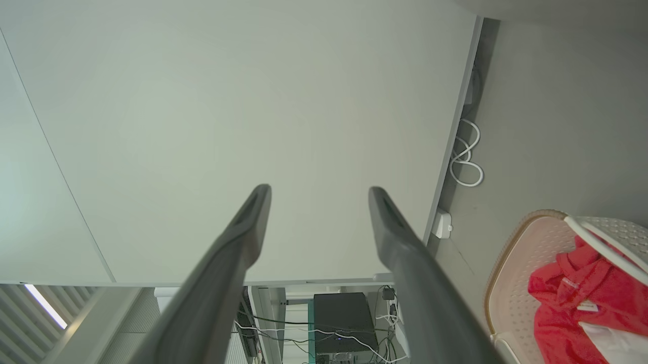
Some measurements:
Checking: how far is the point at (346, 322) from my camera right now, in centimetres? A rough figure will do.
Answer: Somewhere near 197 centimetres.
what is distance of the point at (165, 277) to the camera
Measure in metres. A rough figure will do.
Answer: About 0.93 metres from the camera.
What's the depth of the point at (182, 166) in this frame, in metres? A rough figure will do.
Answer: Close to 0.71 metres.
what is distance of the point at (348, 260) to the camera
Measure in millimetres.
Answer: About 937 millimetres from the camera.
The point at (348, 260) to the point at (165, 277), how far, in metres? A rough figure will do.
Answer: Approximately 0.70 metres.
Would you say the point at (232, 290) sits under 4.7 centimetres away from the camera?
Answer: No.
